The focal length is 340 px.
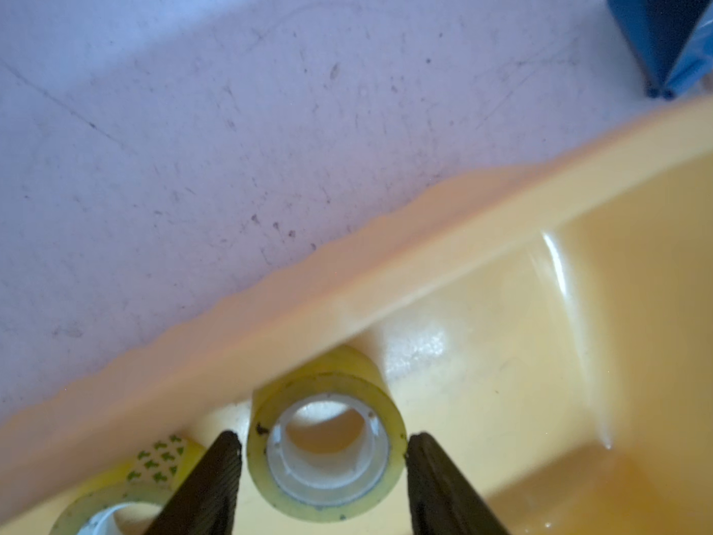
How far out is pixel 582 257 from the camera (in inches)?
4.86

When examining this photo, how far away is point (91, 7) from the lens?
74 mm

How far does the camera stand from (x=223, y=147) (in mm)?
89

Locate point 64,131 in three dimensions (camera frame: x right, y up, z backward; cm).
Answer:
(-7.5, 3.3, -7.9)

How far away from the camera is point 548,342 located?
130mm

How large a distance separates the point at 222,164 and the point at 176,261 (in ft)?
0.10

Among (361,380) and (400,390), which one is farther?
(400,390)

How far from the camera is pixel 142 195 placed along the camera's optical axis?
0.09 m

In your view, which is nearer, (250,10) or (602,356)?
(250,10)

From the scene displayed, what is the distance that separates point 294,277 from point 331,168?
0.103 ft

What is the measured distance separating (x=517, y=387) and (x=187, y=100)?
140mm

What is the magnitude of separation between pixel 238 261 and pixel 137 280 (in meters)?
0.03

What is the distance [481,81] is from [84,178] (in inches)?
4.42

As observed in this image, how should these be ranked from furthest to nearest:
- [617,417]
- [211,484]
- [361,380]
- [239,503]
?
1. [617,417]
2. [239,503]
3. [361,380]
4. [211,484]

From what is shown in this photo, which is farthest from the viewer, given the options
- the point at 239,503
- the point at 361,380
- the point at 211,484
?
the point at 239,503

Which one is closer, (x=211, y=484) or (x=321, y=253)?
(x=211, y=484)

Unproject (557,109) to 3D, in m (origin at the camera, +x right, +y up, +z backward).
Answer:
(0.059, 0.045, -0.108)

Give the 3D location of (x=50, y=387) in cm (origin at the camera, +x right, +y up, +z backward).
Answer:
(-9.3, -3.4, -9.5)

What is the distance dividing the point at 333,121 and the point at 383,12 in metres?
0.03

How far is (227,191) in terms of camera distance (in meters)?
0.09

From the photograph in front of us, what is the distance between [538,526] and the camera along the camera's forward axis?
146 millimetres

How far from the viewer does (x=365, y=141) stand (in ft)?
0.32

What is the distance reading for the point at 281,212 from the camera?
97 millimetres
